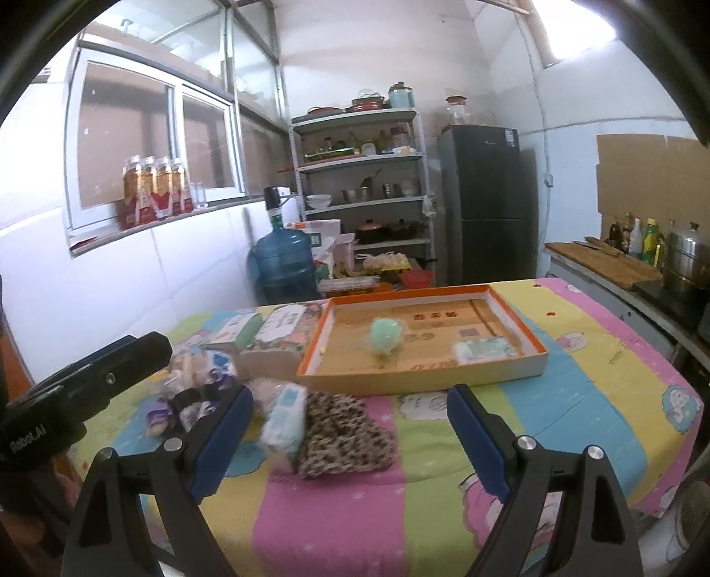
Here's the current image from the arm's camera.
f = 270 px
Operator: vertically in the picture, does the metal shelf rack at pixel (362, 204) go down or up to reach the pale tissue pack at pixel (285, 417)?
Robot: down
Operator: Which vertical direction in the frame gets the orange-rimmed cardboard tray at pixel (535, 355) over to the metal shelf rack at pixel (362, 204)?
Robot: up
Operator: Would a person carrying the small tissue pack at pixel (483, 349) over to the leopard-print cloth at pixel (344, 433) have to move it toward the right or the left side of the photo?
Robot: left
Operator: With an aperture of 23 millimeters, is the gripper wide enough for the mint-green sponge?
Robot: no
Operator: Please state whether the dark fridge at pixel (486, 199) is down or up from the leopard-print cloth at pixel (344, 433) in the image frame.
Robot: up
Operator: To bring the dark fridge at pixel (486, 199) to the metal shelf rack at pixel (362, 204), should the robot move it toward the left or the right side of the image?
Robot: left
